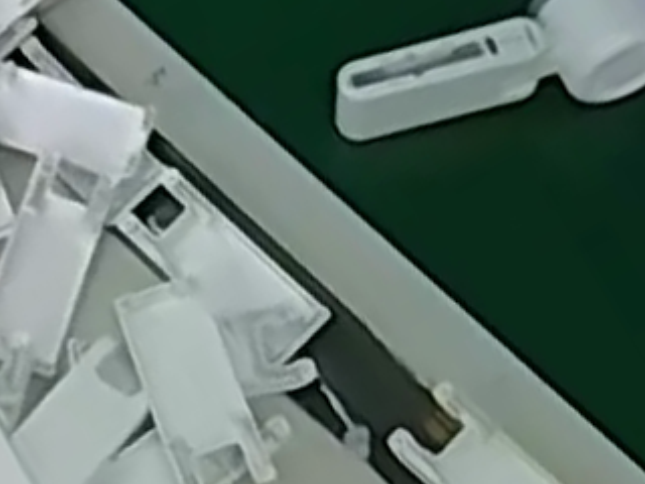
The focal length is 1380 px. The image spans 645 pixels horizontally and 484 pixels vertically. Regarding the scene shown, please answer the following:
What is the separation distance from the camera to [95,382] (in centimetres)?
58.9

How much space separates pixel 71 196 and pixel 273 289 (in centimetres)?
10.4

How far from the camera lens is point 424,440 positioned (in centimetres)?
59.9

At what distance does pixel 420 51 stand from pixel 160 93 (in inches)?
5.21

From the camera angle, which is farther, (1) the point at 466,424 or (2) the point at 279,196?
(2) the point at 279,196

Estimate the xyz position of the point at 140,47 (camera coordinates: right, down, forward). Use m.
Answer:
(-0.094, -0.100, 0.707)

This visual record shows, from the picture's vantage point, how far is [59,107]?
0.652 m

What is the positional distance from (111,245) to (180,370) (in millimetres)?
81

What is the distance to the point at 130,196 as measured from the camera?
64.5 centimetres

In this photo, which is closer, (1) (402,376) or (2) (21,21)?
(1) (402,376)

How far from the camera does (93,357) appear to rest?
0.594 meters

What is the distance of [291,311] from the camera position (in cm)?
62.1

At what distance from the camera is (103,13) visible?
0.716 m

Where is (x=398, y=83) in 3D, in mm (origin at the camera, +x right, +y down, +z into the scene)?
(36, -76, 668)

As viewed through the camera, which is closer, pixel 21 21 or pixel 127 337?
pixel 127 337

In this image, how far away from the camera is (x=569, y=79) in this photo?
68.9cm

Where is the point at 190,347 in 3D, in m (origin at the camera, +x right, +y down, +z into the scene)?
(-0.057, 0.045, 0.591)

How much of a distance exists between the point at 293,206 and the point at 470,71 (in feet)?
0.353

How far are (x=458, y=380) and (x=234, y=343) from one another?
0.328ft

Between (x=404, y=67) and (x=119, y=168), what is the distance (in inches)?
5.72

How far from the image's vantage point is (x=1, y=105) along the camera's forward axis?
2.118ft
